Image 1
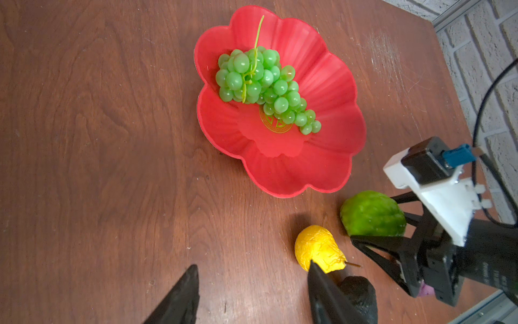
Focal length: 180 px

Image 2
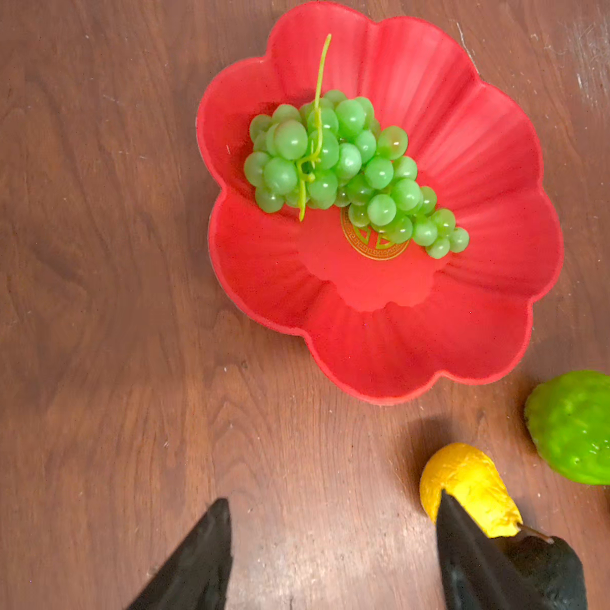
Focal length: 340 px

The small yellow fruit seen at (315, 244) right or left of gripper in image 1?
right
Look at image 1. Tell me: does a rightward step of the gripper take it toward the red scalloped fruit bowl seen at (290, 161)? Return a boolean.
true
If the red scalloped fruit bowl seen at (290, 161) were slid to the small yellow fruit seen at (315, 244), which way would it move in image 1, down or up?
down
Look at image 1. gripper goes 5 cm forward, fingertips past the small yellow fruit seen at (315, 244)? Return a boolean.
false
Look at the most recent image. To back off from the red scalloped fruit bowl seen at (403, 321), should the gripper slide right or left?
left
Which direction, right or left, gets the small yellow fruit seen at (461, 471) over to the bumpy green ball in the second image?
right
